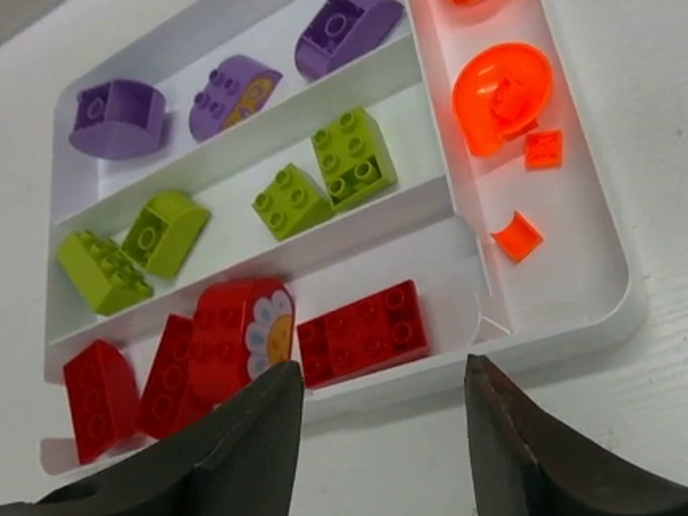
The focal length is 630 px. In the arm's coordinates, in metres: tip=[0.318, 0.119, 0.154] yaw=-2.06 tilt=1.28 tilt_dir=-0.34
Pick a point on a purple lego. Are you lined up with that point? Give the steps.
Purple lego: at (358, 16)
Where the gripper would land if lowered vertically: (543, 437)
Offset right in the image ≈ -0.071 m
Offset up in the image ≈ 0.226 m
Image right, in the arm's axes = (cos(yaw), sin(yaw)) = (cos(-2.06), sin(-2.06)) = (-0.470, -0.883)
Image up, in the arm's axes = (-sin(yaw), cos(yaw)) = (0.883, -0.470)
Move = offset right × image right + offset up × image up = -0.071 × (-0.470, -0.883) + 0.226 × (0.883, -0.470) = (0.233, -0.044) m
Goal = tip + move = (0.318, 0.119) + (0.233, -0.044) = (0.551, 0.075) m
Distance to move = √(0.233² + (-0.044)²) = 0.237 m
Lined up (within 0.02 m)? 0.237 ≥ 0.02, so no
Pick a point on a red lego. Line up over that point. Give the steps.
Red lego: at (372, 334)
Where the gripper would land if lowered vertically: (543, 437)
Offset right in the image ≈ -0.064 m
Offset up in the image ≈ 0.046 m
Image right, in the arm's axes = (cos(yaw), sin(yaw)) = (cos(-2.06), sin(-2.06)) = (-0.470, -0.883)
Image up, in the arm's axes = (-sin(yaw), cos(yaw)) = (0.883, -0.470)
Move = offset right × image right + offset up × image up = -0.064 × (-0.470, -0.883) + 0.046 × (0.883, -0.470) = (0.071, 0.035) m
Goal = tip + move = (0.318, 0.119) + (0.071, 0.035) = (0.389, 0.154) m
Distance to move = √(0.071² + 0.035²) = 0.079 m
Lined up already (within 0.02 m)? 0.079 ≥ 0.02, so no
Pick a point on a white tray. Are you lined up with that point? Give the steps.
White tray: at (566, 302)
Where the gripper would land if lowered vertically: (543, 437)
Offset right in the image ≈ 0.017 m
Offset up in the image ≈ 0.054 m
Image right, in the arm's axes = (cos(yaw), sin(yaw)) = (cos(-2.06), sin(-2.06)) = (-0.470, -0.883)
Image up, in the arm's axes = (-sin(yaw), cos(yaw)) = (0.883, -0.470)
Move = offset right × image right + offset up × image up = 0.017 × (-0.470, -0.883) + 0.054 × (0.883, -0.470) = (0.040, -0.040) m
Goal = tip + move = (0.318, 0.119) + (0.040, -0.040) = (0.358, 0.079) m
Distance to move = √(0.040² + (-0.040)²) = 0.057 m
Lined up (within 0.02 m)? 0.057 ≥ 0.02, so no
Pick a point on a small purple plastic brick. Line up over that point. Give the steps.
Small purple plastic brick: at (237, 91)
Where the gripper would land if lowered vertically: (543, 437)
Offset right in the image ≈ -0.149 m
Offset up in the image ≈ 0.204 m
Image right, in the arm's axes = (cos(yaw), sin(yaw)) = (cos(-2.06), sin(-2.06)) = (-0.470, -0.883)
Image up, in the arm's axes = (-sin(yaw), cos(yaw)) = (0.883, -0.470)
Move = offset right × image right + offset up × image up = -0.149 × (-0.470, -0.883) + 0.204 × (0.883, -0.470) = (0.250, 0.036) m
Goal = tip + move = (0.318, 0.119) + (0.250, 0.036) = (0.568, 0.155) m
Distance to move = √(0.250² + 0.036²) = 0.253 m
Lined up already (within 0.02 m)? 0.253 ≥ 0.02, so no
